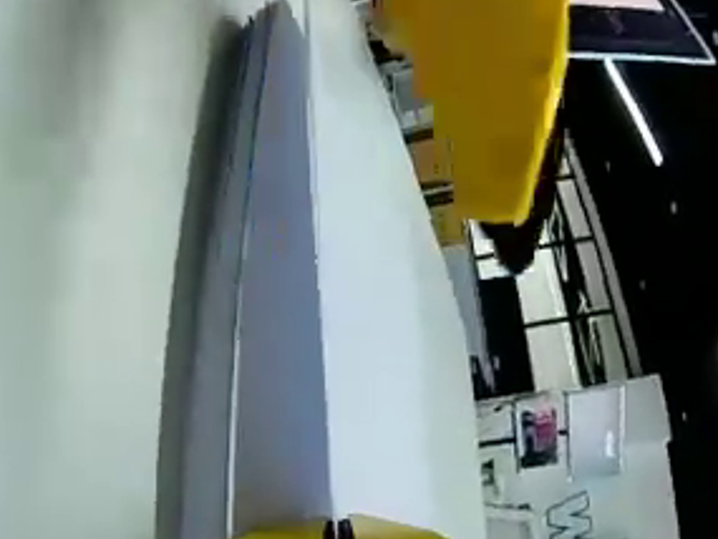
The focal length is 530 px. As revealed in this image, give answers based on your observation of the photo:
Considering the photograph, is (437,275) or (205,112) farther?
(437,275)

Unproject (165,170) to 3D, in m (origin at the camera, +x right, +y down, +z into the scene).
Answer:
(-0.049, -0.026, 0.128)

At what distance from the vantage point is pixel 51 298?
0.270ft

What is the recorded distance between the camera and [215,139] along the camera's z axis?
157 millimetres

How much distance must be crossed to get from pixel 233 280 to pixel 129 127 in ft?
0.15

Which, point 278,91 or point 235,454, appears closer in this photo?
point 235,454

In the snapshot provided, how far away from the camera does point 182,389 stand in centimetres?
11.6

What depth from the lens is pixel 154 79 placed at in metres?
0.13

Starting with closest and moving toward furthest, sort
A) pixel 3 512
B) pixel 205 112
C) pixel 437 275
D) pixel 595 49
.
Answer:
1. pixel 3 512
2. pixel 205 112
3. pixel 595 49
4. pixel 437 275

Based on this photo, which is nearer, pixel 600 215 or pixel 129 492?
pixel 129 492

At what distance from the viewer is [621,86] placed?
14.364 feet

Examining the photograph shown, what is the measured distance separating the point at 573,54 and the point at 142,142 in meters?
0.49

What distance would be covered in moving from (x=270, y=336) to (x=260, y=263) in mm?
18

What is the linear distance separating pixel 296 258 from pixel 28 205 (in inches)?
2.51

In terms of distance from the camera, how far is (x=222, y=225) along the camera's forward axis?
0.430ft

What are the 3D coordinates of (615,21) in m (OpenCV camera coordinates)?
(0.291, -0.281, 0.503)

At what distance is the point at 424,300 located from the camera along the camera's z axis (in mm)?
583

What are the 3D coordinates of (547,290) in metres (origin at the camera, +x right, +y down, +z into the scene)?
(2.158, 0.230, 5.809)

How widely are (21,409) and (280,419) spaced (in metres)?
0.06

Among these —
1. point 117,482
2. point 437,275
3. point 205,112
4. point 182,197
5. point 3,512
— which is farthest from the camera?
point 437,275

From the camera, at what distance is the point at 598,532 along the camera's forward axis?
14.304 ft

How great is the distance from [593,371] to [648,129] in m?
2.65

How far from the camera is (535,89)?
0.241 feet
